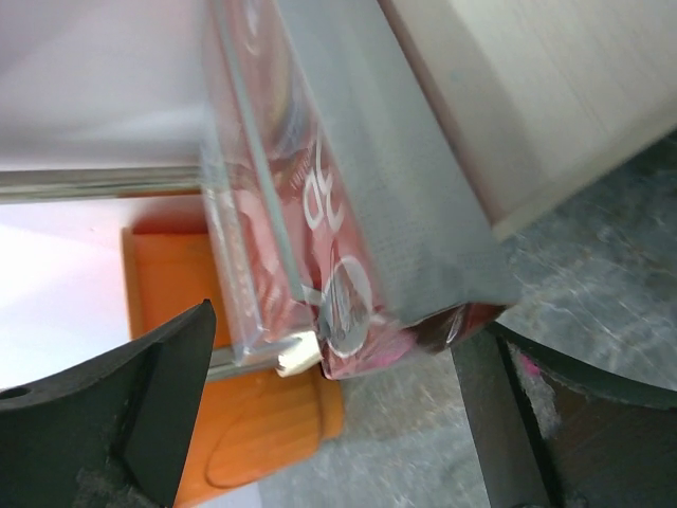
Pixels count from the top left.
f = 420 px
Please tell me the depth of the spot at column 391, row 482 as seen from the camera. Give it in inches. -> 12.5
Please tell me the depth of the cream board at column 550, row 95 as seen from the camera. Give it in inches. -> 3.7
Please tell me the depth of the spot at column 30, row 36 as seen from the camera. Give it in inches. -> 9.2
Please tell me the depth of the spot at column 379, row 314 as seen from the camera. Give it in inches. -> 4.2
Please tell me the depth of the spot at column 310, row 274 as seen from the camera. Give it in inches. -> 5.8
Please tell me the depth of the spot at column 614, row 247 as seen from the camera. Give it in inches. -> 5.8
